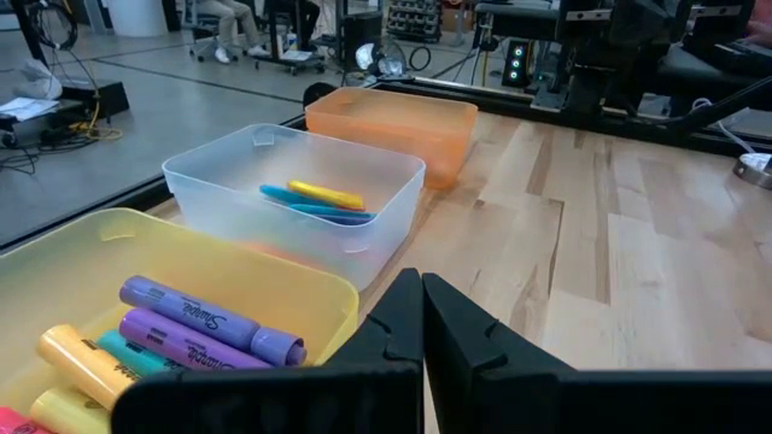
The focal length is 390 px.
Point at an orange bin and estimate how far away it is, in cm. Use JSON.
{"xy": [379, 112], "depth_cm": 53.8}
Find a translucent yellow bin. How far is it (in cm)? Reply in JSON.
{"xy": [65, 273], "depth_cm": 22.5}
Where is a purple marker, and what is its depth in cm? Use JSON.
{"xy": [272, 344], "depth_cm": 20.1}
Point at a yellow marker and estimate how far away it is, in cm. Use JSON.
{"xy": [344, 199], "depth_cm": 36.8}
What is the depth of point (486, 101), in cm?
68.9
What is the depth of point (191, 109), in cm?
340.4
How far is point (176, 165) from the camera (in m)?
0.31
